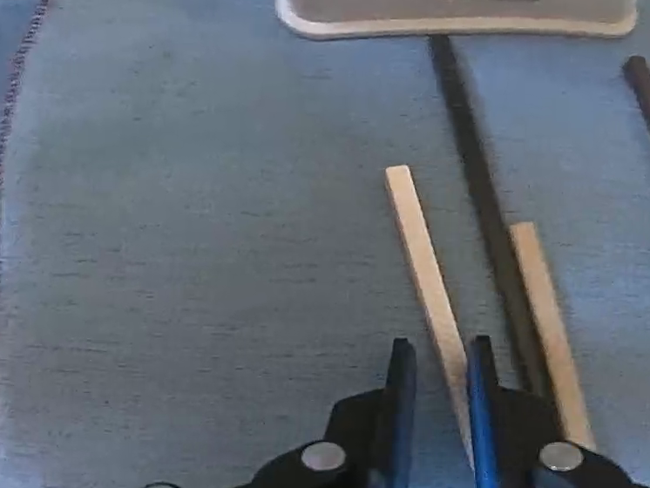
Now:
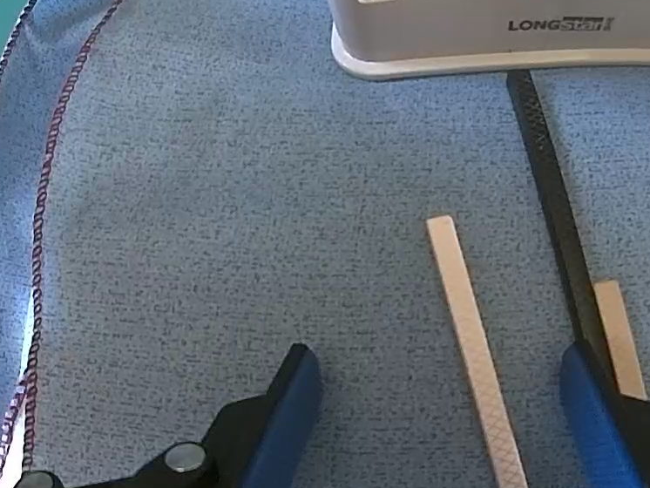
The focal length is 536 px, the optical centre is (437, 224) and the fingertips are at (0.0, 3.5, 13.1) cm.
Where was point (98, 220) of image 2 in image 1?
[53, 165]
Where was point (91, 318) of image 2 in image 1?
[48, 259]
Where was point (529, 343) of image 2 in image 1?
[462, 278]
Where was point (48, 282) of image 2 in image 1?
[6, 226]
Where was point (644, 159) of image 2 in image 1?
[561, 118]
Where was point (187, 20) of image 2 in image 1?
out of view
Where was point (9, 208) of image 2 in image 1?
out of view
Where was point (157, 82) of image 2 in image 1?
[110, 36]
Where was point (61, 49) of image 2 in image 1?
[16, 4]
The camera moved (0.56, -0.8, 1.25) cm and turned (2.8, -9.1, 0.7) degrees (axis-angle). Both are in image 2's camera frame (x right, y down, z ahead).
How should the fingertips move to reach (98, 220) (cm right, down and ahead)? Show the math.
Same point in image 1: (53, 165)
Lens distortion: too large to triangulate
Depth by eye ≈ 12.8 cm
Right of the camera ≈ -9.5 cm
Down from the camera ≈ -0.1 cm
Offset = (right, down, depth) - fingertips = (-9.5, -0.1, 12.8) - (0.0, 3.5, 13.1) = (-9.5, -3.6, -0.3) cm
Between the fingers? no
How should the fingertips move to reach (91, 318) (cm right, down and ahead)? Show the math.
Same point in image 1: (48, 259)
Lens distortion: too large to triangulate
Depth by eye ≈ 11.8 cm
Right of the camera ≈ -9.1 cm
Down from the camera ≈ 2.5 cm
Offset = (right, down, depth) - fingertips = (-9.1, 2.5, 11.8) - (0.0, 3.5, 13.1) = (-9.1, -1.0, -1.3) cm
Between the fingers? no
